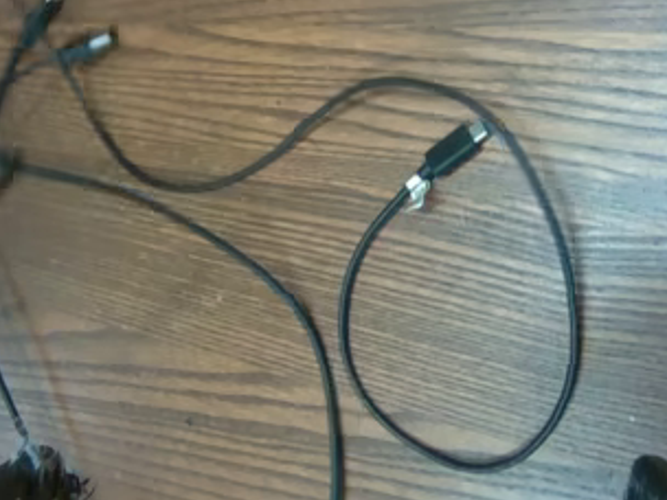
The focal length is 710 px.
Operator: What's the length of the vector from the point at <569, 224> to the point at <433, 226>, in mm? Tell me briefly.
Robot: The point at <569, 224> and the point at <433, 226> sit about 56 mm from each other.
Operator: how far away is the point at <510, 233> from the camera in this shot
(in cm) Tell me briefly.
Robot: The distance from the camera to the point at <510, 233> is 28 cm.
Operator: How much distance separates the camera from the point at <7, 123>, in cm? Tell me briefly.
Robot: From where the picture was taken, the point at <7, 123> is about 43 cm away.
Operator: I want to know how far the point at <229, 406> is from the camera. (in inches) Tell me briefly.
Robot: Looking through the camera, the point at <229, 406> is about 14 in away.
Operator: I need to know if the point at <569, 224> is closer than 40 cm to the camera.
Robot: yes
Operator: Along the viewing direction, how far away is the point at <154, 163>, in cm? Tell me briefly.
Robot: From where the picture was taken, the point at <154, 163> is about 37 cm away.
